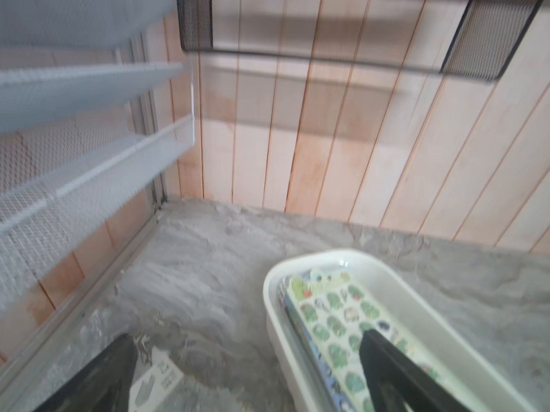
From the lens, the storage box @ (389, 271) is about 284 millimeters away.
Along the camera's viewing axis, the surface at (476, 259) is 425 millimeters out.
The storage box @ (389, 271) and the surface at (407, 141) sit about 255 millimeters from each other.
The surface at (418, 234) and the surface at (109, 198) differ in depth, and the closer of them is the surface at (109, 198).
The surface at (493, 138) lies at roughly 434 millimeters from the camera.
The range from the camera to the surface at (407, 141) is 439 millimeters.
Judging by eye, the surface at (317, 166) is 460 millimeters from the camera.
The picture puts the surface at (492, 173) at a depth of 462 millimeters.
